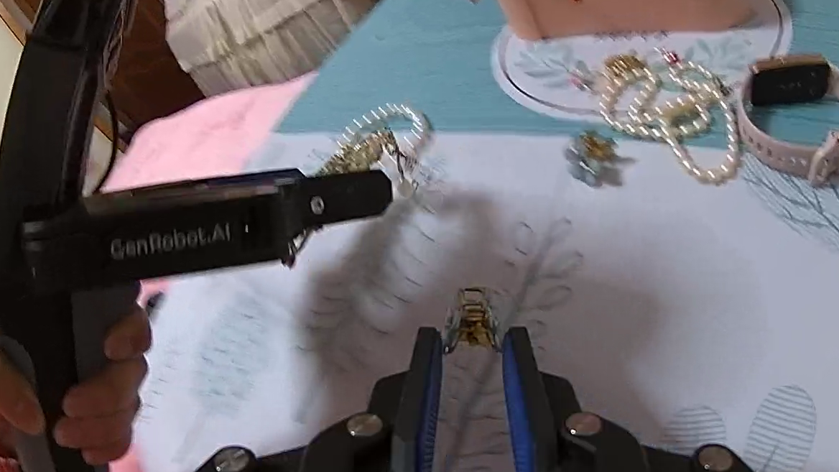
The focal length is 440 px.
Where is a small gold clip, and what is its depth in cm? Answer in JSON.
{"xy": [471, 324], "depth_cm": 13.7}
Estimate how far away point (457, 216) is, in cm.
21.6
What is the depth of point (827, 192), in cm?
13.4
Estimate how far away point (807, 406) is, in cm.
10.1
